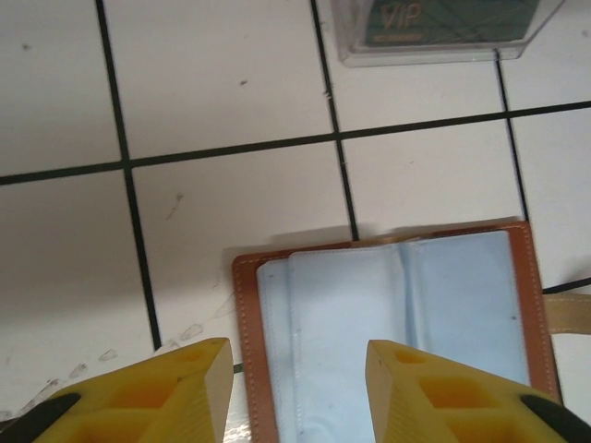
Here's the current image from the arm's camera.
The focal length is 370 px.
the leather seen at (x=538, y=345) left/right of gripper: Right.
forward distance from fingertips along the tool axis to the leather seen at (x=538, y=345): 7.6 centimetres.
